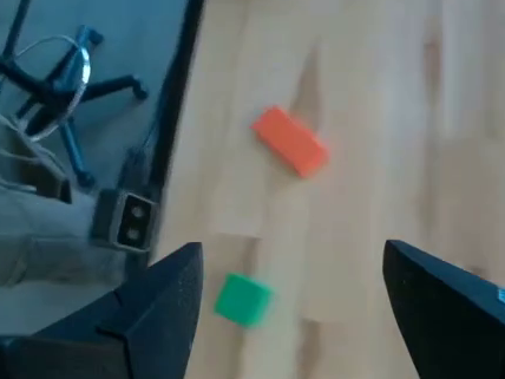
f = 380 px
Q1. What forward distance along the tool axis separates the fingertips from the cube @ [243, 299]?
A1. 13 centimetres

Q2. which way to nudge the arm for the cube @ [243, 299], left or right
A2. Left

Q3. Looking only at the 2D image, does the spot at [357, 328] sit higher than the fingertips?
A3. No

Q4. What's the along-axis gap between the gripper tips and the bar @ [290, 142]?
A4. 21 centimetres

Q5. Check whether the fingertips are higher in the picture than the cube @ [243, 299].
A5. Yes

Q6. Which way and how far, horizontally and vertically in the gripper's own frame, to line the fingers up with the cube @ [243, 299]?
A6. 2 centimetres left; 11 centimetres down

